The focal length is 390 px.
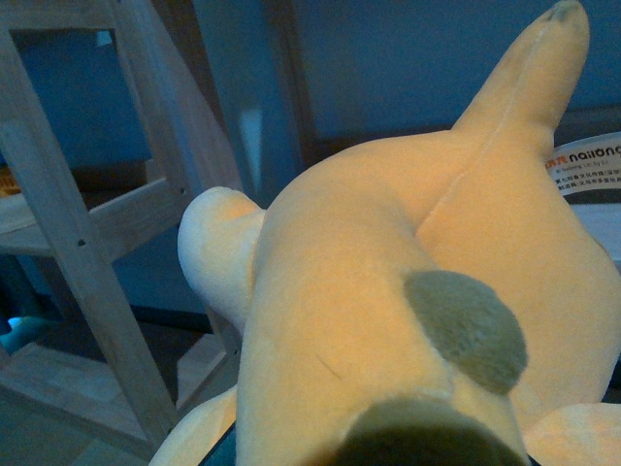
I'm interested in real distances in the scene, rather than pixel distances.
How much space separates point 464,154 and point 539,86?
45 millimetres

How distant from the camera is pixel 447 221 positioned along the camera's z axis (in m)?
0.12

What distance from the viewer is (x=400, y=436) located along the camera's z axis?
62mm

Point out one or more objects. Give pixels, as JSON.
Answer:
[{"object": "white label", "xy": [586, 162]}]

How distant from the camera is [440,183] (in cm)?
12.3

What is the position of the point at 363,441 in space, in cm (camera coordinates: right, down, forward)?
(0.8, 3.3, 6.2)

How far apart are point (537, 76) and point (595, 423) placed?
0.12 metres

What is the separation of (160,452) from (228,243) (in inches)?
2.62

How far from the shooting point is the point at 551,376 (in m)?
0.11

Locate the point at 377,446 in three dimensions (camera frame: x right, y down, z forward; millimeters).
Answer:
(11, 34, 62)

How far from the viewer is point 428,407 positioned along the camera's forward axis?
64 mm

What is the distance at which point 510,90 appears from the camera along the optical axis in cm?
14.5

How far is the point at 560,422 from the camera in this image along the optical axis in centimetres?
10.1

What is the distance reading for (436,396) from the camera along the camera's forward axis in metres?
0.07
